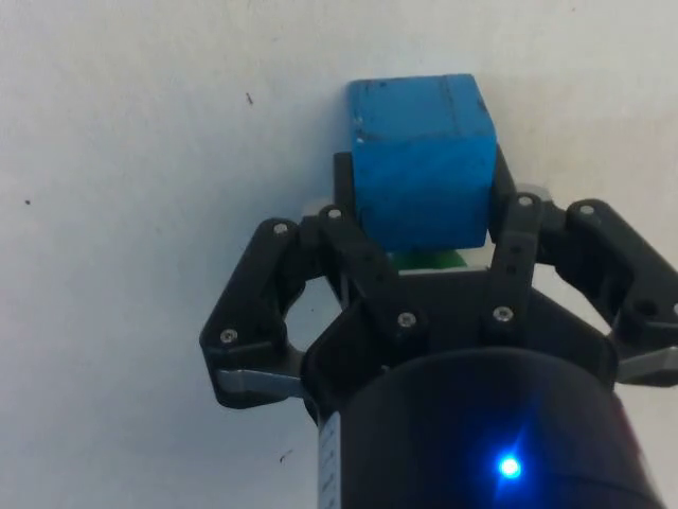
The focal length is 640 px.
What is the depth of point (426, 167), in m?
0.217
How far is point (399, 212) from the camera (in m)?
0.234
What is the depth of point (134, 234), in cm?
30.0
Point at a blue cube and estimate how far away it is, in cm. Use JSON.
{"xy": [422, 132], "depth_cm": 21.6}
